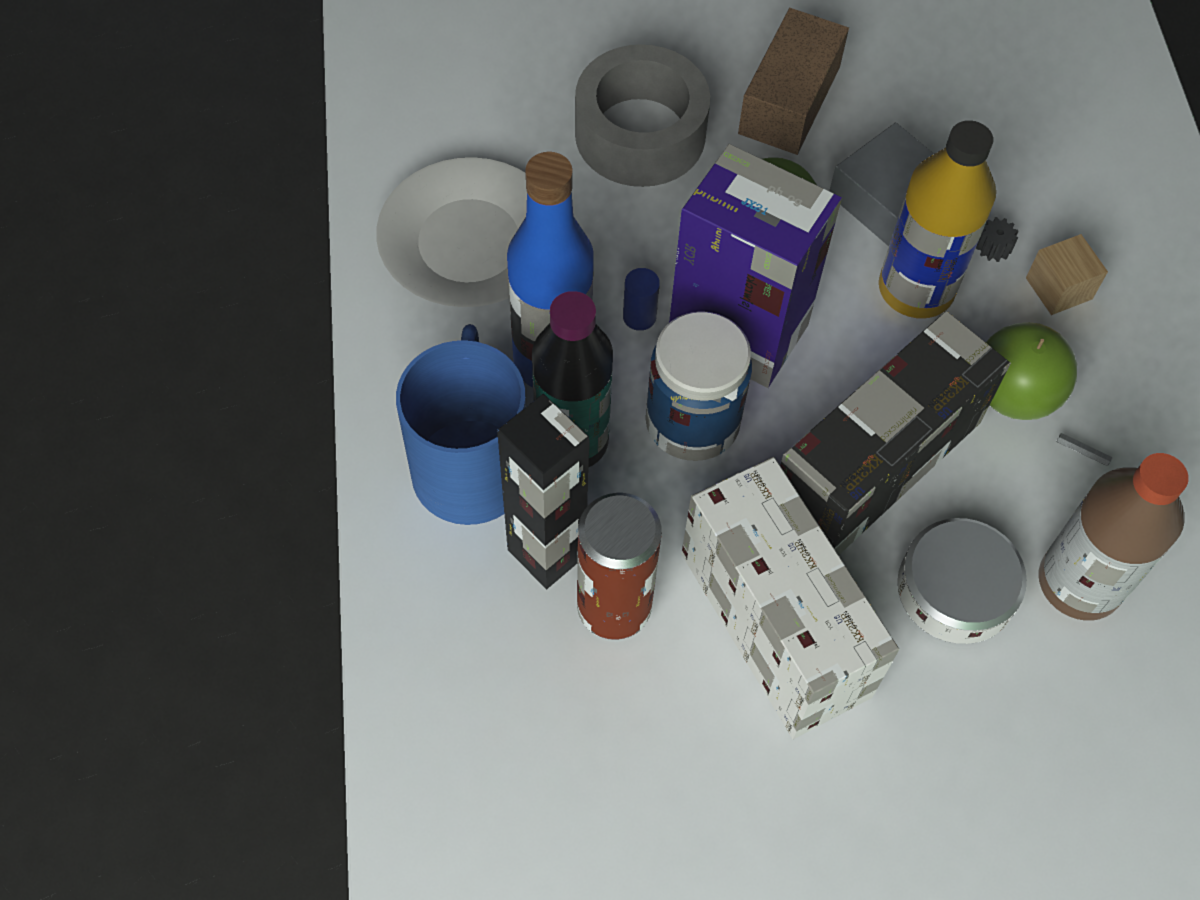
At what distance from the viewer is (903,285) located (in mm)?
1158

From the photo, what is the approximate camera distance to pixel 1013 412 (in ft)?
3.646

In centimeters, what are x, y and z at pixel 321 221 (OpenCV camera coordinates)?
(-40.5, -33.2, 218.8)

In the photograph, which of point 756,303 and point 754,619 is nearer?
point 754,619

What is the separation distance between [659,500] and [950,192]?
11.90 inches

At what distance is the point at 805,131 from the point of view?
1248 millimetres

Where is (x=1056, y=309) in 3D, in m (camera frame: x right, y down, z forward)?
(0.359, -0.111, 1.183)

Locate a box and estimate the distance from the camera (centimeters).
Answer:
(894, 428), 103.6 centimeters

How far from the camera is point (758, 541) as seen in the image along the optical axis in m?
0.985

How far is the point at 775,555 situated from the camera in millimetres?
981

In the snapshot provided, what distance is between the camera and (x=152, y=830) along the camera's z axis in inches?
69.87

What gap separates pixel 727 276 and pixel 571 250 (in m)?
0.121

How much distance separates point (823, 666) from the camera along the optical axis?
0.946 meters

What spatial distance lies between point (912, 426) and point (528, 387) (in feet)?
0.966

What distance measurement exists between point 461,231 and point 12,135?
132.5cm

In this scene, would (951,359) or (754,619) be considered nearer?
(754,619)

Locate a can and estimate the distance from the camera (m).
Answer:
(617, 564), 0.939 m

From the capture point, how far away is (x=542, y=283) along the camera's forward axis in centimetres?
102.2

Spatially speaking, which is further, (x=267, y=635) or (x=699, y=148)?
(x=267, y=635)
